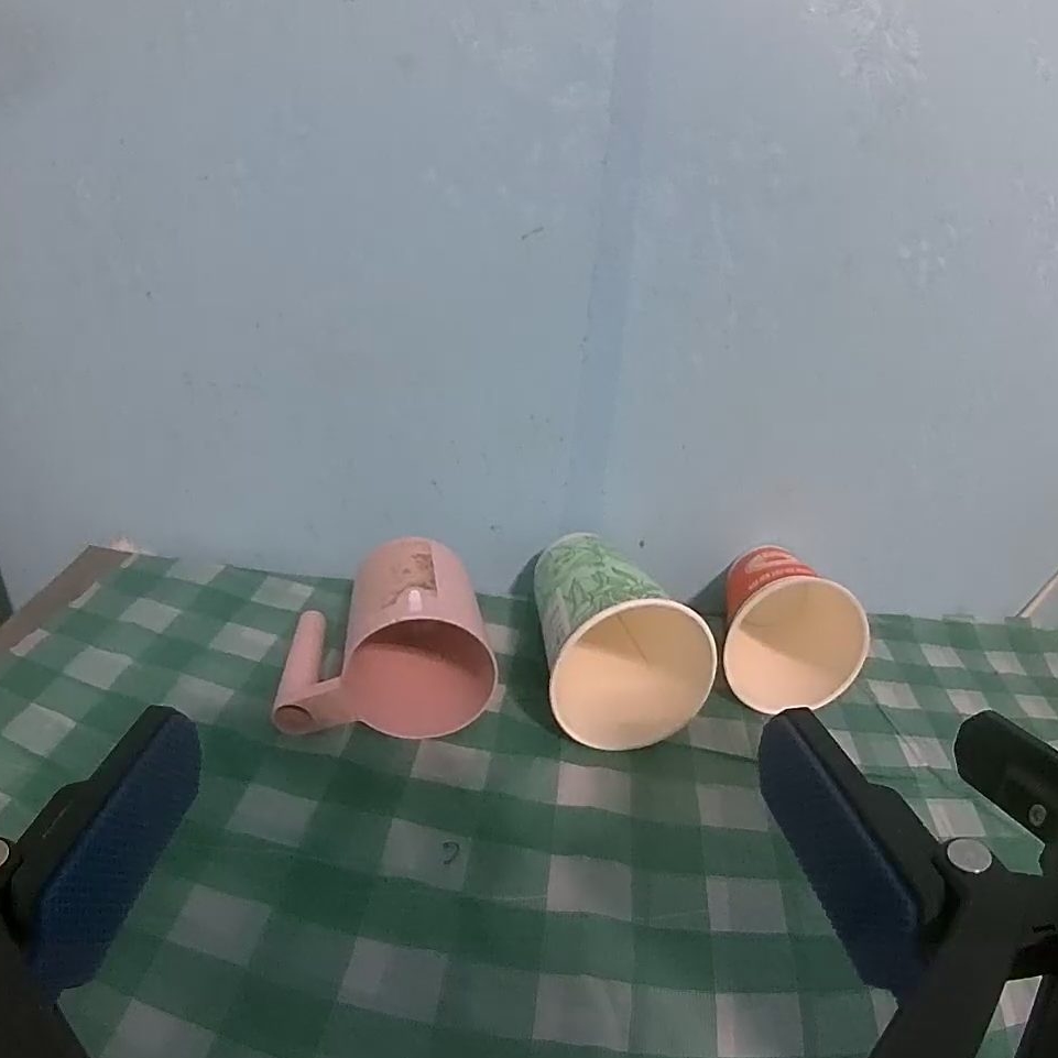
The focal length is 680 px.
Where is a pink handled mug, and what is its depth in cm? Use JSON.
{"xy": [422, 673], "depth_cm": 35.5}
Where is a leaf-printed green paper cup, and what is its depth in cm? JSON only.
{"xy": [630, 657], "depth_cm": 37.8}
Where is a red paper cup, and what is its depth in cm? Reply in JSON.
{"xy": [795, 628], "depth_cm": 39.8}
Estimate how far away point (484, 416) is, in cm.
42.4
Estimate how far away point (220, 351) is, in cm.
41.6
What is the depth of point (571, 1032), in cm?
18.5
